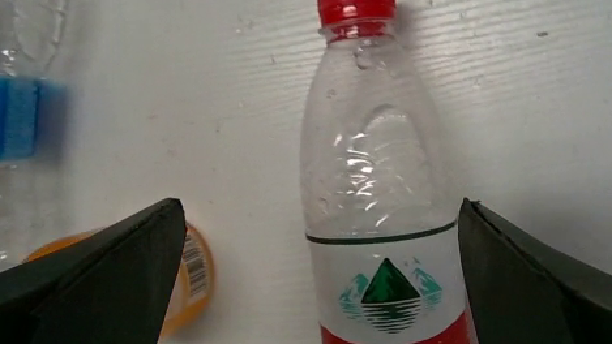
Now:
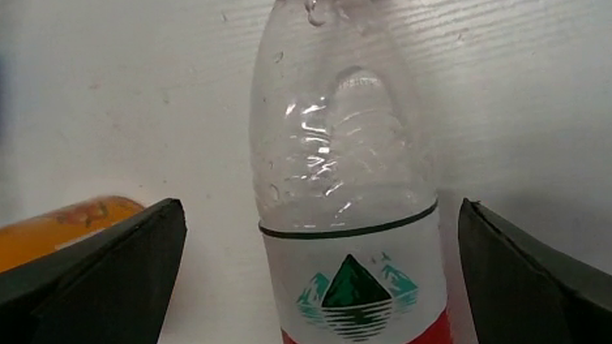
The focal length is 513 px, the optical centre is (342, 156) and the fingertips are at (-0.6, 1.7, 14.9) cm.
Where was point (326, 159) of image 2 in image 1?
[369, 177]
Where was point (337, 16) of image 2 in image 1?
[374, 61]
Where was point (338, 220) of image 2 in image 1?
[377, 229]
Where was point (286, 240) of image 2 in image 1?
[331, 246]
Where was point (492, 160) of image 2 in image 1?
[503, 186]
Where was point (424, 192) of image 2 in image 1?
[447, 209]
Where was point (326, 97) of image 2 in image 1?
[367, 127]
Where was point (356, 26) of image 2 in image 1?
[390, 71]
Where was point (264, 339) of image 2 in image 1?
out of view
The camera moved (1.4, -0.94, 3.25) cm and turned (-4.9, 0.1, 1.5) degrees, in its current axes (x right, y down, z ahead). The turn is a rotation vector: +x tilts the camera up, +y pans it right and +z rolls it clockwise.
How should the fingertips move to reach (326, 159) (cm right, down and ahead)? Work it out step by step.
In image 1: (369, 177)
Lens distortion: small
Corrected for the turn = (369, 177) rotated by (4.9, -0.1, -1.5) degrees = (368, 132)
Disparity in x = 368 - 326 = 42 px
Pixels from centre = 368 - 342 = 26 px
Depth = (focal length * move right - pixels from centre * move ahead) / disparity = (513 * 1.4 - 26 * 3.25) / 42 = (718.2 - 84.5) / 42 = 633.7 / 42 = 15.1 cm
Right of the camera = (x - centre x) * depth / focal length = (326 - 342) * 15.1 / 513 = -0.5 cm
Down from the camera = (y - centre y) * depth / focal length = (159 - 156) * 15.1 / 513 = 0.1 cm
Offset = (right, down, depth) - fingertips = (-0.5, 0.1, 15.1) - (-0.6, 1.7, 14.9) = (0.1, -1.6, 0.2) cm
Between the fingers? maybe
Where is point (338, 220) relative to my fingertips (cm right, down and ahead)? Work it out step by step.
In image 1: (377, 229)
Lens distortion: small
Corrected for the turn = (377, 229) rotated by (4.9, -0.1, -1.5) degrees = (377, 184)
Disparity in x = 377 - 338 = 39 px
Pixels from centre = 377 - 342 = 35 px
Depth = (focal length * move right - pixels from centre * move ahead) / disparity = (513 * 1.4 - 35 * 3.25) / 39 = (718.2 - 113.75) / 39 = 604.45 / 39 = 15.5 cm
Right of the camera = (x - centre x) * depth / focal length = (338 - 342) * 15.5 / 513 = -0.1 cm
Down from the camera = (y - centre y) * depth / focal length = (220 - 156) * 15.5 / 513 = 1.9 cm
Offset = (right, down, depth) - fingertips = (-0.1, 1.9, 15.5) - (-0.6, 1.7, 14.9) = (0.5, 0.2, 0.6) cm
Between the fingers? yes
